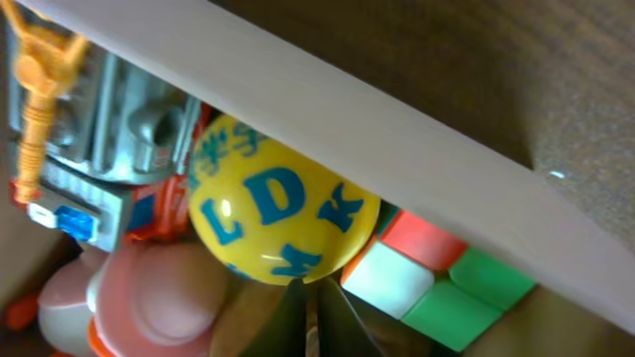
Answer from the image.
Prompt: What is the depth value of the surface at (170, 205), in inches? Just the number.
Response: 4.7

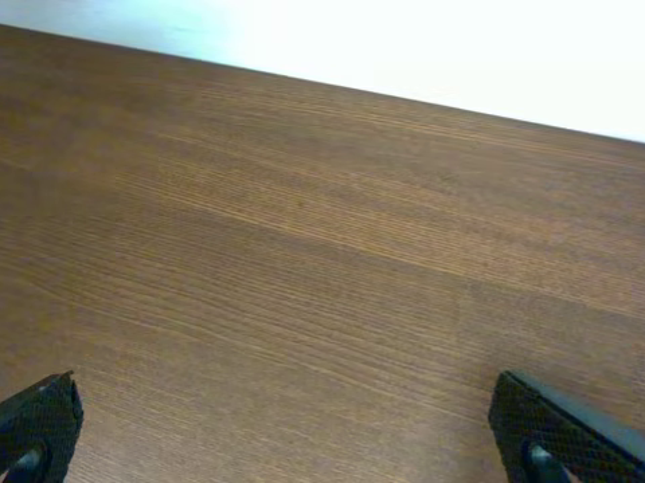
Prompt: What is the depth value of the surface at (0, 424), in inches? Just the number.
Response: 2.6

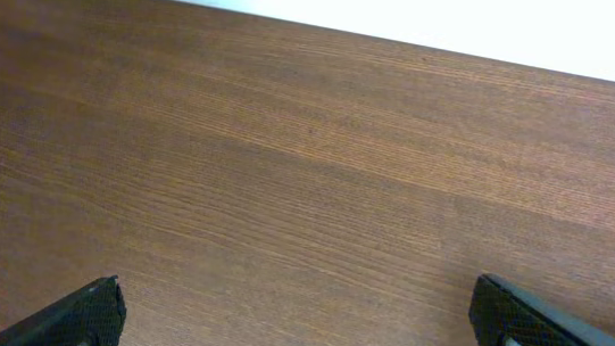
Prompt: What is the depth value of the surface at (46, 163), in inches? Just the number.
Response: 15.4

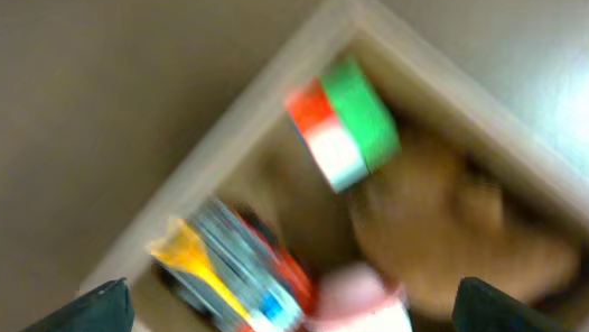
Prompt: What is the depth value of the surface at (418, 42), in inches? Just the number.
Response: 10.8

